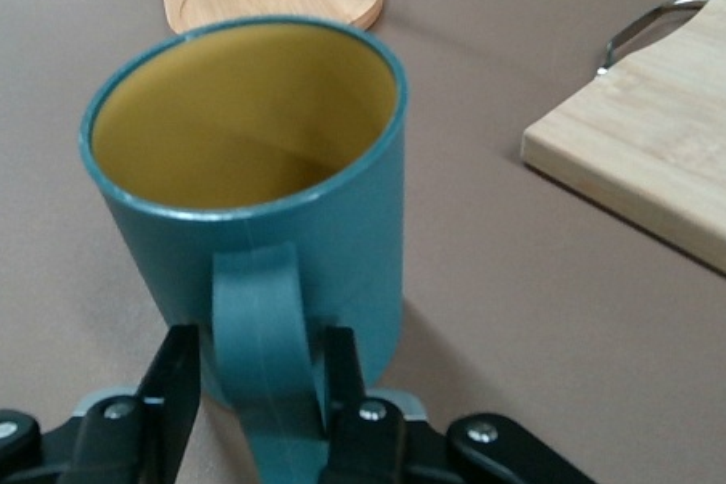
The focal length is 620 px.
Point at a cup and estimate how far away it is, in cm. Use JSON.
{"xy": [240, 147], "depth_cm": 20.4}
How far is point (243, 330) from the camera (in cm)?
12.0
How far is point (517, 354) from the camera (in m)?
0.20
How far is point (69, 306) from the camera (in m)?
0.24
